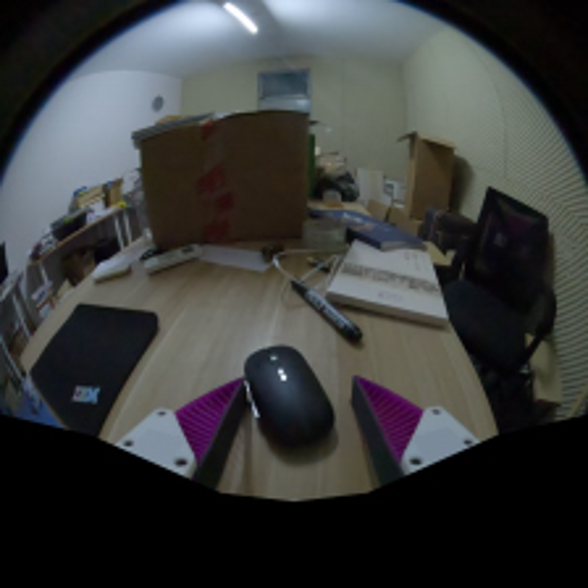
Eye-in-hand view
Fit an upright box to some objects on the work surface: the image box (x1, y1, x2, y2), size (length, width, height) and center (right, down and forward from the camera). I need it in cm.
- black computer mouse: [244, 346, 333, 446], [7.9, 5.1, 4.3], [-0.6, 8.4, 16.5] cm

